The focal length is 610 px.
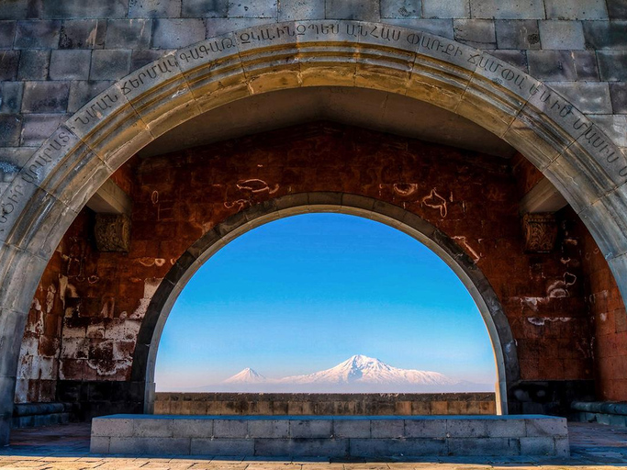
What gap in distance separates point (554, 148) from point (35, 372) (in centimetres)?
635

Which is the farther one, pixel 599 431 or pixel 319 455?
pixel 599 431

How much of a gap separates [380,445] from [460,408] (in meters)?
5.65

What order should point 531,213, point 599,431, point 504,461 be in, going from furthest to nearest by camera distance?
point 531,213 > point 599,431 > point 504,461

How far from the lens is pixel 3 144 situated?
4853mm

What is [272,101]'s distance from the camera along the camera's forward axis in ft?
25.3

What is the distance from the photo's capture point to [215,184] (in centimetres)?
850

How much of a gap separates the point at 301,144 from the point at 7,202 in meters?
4.61

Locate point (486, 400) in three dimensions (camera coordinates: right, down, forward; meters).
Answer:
(2.67, 2.56, 9.49)

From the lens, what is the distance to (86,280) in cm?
830

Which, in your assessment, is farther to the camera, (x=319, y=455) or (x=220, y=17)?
(x=220, y=17)

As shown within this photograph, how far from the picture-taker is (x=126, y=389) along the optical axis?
784 cm

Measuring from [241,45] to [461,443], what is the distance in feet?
11.5

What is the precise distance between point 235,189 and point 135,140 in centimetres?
335

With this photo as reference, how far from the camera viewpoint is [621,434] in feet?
19.0

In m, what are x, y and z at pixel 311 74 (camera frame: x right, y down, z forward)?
(-0.02, -1.38, 5.25)

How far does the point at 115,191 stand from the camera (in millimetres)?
7848

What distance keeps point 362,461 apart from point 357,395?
5769mm

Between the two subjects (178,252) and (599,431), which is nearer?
(599,431)

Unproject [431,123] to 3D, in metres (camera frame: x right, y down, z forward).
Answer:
(1.54, -1.45, 7.97)

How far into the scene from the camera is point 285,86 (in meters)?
5.37

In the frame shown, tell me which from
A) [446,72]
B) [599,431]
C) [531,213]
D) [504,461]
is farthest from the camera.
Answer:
[531,213]

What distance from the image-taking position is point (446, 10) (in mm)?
5192
